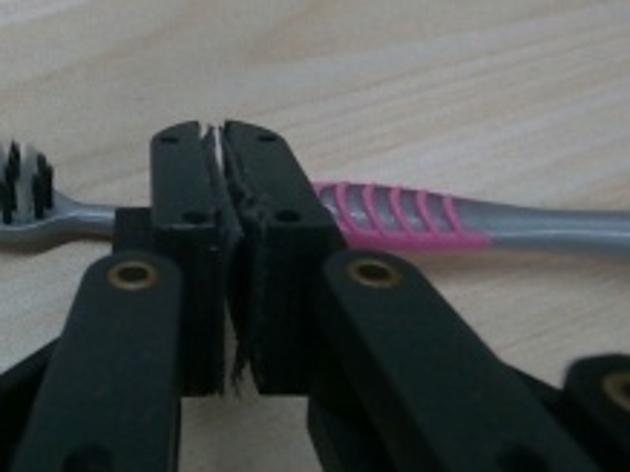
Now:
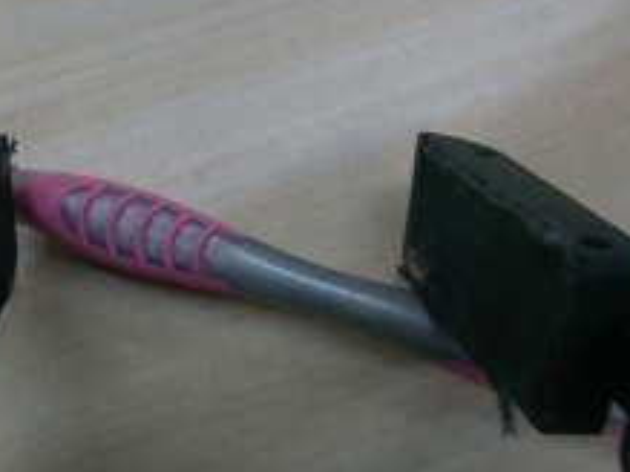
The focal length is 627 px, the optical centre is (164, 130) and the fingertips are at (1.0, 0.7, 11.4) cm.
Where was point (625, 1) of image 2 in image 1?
out of view
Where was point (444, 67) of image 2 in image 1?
[629, 125]
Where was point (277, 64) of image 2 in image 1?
[481, 121]
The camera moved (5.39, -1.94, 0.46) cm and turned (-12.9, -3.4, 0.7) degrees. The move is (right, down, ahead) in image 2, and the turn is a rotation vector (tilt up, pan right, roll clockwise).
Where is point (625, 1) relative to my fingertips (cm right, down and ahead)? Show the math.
Same point in image 1: out of view, so can't triangulate
Estimated depth ≈ 12.0 cm
Right of the camera = (x − centre x) × depth ÷ focal length = (625 − 164) × 12.0 ÷ 627 = 8.8 cm
Down from the camera = (y − centre y) × depth ÷ focal length = (1 − 130) × 12.0 ÷ 627 = -2.5 cm
Offset = (right, down, depth) − fingertips = (8.8, -2.5, 12.0) − (1.0, 0.7, 11.4) = (7.8, -3.2, 0.6) cm
Would the fingertips close on that exact spot? no
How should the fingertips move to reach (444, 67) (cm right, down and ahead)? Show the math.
Same point in image 1: (629, 125)
Lens distortion: small
Without the rotation = (629, 125) rotated by (12.9, 3.4, -0.7) degrees = (704, -29)
Disparity in x = 704 − 444 = 260 px
Pixels from centre = 704 − 164 = 540 px
Depth = (focal length × move right − pixels from centre × move ahead) ÷ disparity = (627 × 5.39 − 540 × 0.46) ÷ 260 = (3379.53 − 248.4) ÷ 260 = 3131.13 ÷ 260 = 12.0 cm
Right of the camera = (x − centre x) × depth ÷ focal length = (444 − 164) × 12.0 ÷ 627 = 5.4 cm
Down from the camera = (y − centre y) × depth ÷ focal length = (67 − 130) × 12.0 ÷ 627 = -1.2 cm
Offset = (right, down, depth) − fingertips = (5.4, -1.2, 12.0) − (1.0, 0.7, 11.4) = (4.4, -1.9, 0.6) cm
Would the fingertips close on that exact spot? maybe
